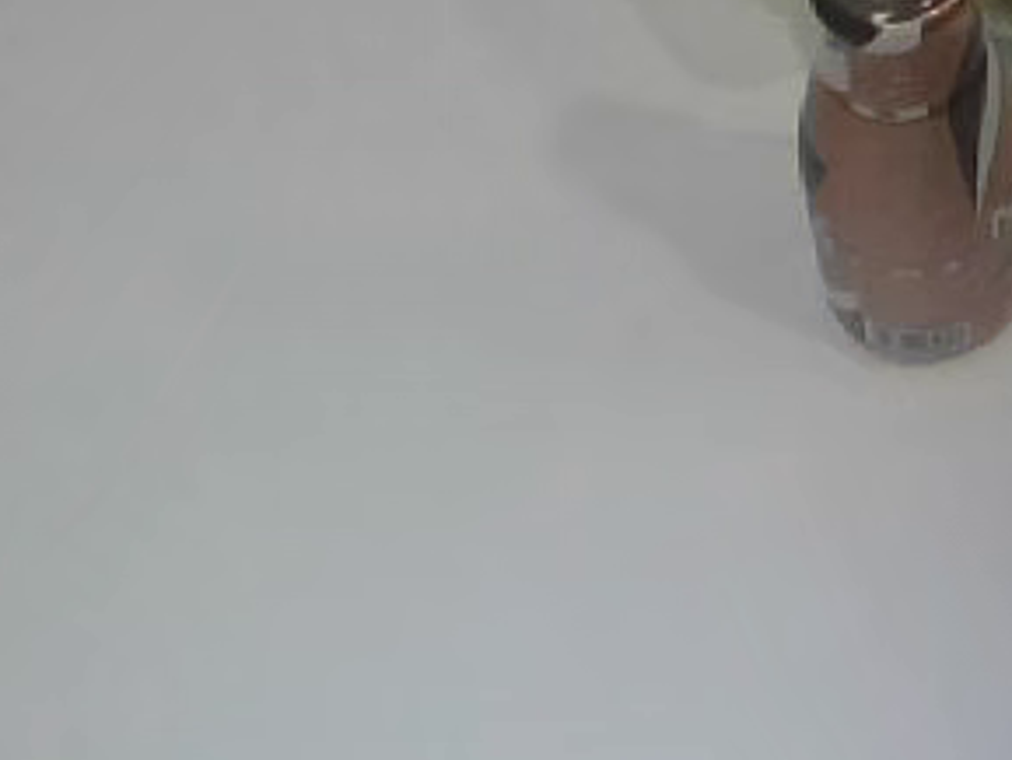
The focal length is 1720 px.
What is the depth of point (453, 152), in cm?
54.6
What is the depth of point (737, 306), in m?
0.508
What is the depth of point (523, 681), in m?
0.479
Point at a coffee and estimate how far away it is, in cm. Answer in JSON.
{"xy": [912, 106], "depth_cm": 38.9}
